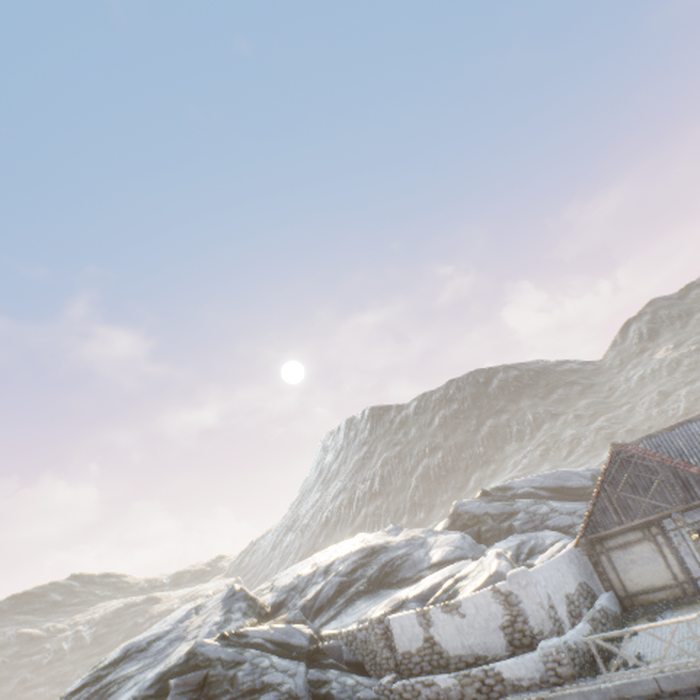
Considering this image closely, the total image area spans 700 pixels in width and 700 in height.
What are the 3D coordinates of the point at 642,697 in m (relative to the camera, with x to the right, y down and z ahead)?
(7.81, 9.36, 11.40)

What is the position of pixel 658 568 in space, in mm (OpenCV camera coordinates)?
(11516, 8281, 16404)

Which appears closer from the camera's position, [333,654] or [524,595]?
[524,595]

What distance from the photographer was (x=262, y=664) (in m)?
16.5

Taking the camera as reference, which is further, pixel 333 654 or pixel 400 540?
pixel 400 540

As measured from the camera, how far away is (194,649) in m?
17.2

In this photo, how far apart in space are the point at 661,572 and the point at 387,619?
10.4m

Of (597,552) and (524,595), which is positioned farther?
(597,552)

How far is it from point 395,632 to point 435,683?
2.47 metres

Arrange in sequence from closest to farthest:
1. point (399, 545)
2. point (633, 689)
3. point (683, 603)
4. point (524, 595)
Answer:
point (633, 689) → point (524, 595) → point (683, 603) → point (399, 545)

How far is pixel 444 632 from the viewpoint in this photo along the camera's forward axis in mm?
15756

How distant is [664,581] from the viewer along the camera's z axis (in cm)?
1622

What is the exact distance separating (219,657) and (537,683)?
11386 millimetres

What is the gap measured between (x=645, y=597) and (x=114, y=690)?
23686 millimetres

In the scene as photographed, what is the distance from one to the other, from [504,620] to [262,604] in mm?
16957

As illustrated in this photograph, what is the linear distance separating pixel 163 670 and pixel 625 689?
16.1m

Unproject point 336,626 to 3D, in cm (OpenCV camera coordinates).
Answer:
(-64, 1421, 2232)

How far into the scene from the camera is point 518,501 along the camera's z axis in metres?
36.0

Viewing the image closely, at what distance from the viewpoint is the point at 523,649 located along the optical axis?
14205 millimetres

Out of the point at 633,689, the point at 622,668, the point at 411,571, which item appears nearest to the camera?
the point at 633,689

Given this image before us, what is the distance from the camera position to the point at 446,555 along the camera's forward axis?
28119 millimetres

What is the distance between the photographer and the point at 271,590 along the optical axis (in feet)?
102

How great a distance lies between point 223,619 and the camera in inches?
870
